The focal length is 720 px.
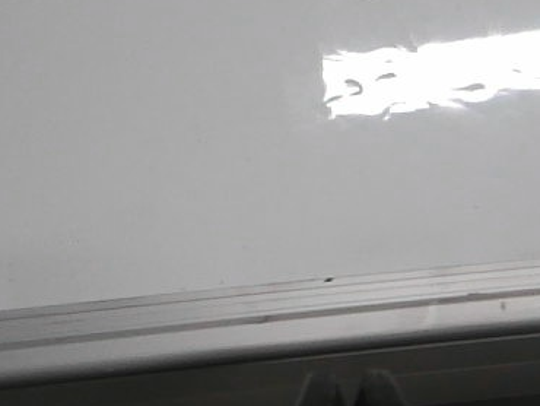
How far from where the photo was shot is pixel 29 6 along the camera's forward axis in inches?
8.83

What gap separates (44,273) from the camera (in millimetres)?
198

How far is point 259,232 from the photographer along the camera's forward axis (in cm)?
20.3

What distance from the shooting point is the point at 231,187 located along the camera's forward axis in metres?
0.208

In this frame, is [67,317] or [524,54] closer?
[67,317]

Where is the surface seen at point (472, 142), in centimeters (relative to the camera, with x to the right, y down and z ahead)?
(6.1, -1.8, 21.3)

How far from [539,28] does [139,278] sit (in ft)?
0.475

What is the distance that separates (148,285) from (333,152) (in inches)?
2.55

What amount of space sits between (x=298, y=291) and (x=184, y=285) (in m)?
0.031

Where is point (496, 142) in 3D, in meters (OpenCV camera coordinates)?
(0.069, -0.018, 0.213)

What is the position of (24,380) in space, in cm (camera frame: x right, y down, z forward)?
(-6.1, 4.5, 18.9)

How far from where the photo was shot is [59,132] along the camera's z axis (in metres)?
0.211

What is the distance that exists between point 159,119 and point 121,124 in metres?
0.011

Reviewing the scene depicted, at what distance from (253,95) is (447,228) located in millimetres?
70

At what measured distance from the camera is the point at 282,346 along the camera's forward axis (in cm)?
18.8

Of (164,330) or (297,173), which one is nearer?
(164,330)

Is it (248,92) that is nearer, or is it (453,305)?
(453,305)

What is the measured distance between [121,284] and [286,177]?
0.054m

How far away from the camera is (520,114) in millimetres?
216

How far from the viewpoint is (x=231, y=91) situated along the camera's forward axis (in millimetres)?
218

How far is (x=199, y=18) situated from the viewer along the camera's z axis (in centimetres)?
22.3
